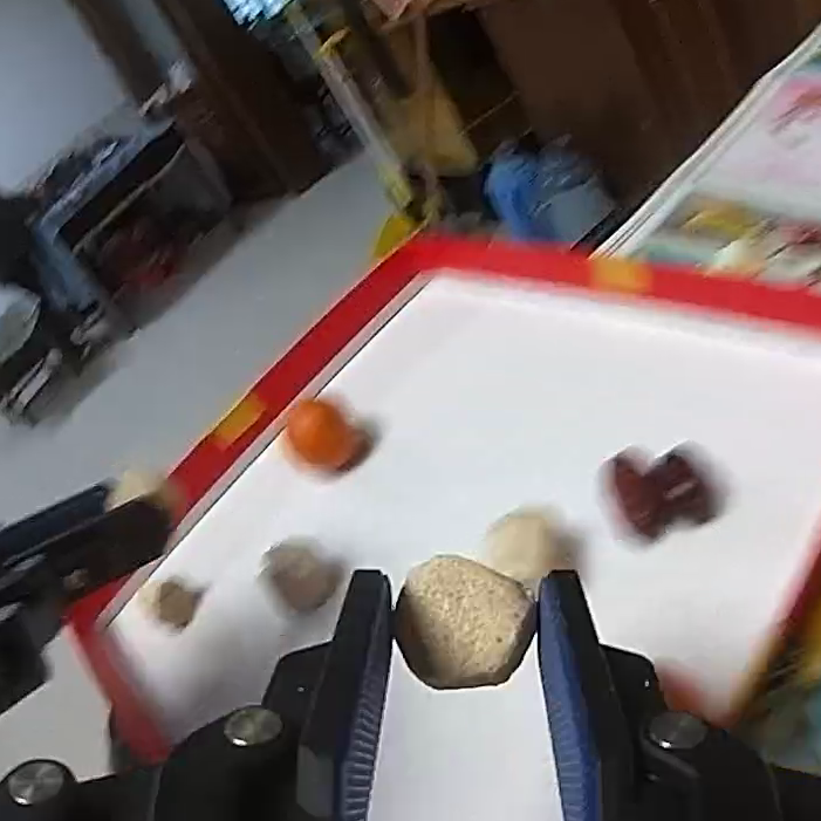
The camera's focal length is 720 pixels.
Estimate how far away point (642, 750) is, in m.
0.076
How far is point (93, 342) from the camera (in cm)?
346.9
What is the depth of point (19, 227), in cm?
283.7
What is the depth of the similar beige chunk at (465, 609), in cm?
12.5
